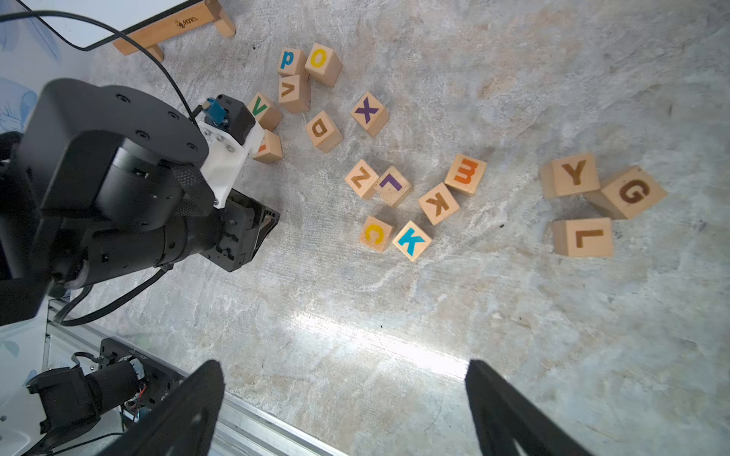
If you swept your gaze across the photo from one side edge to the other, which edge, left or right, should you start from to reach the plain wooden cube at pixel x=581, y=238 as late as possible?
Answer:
left
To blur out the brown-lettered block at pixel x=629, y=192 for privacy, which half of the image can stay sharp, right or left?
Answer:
left
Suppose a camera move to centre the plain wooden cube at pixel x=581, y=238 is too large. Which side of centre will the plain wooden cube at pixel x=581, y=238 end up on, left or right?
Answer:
left
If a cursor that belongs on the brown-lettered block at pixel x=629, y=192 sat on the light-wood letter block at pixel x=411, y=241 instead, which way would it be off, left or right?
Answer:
left
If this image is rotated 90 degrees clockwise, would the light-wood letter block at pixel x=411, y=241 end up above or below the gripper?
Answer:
below
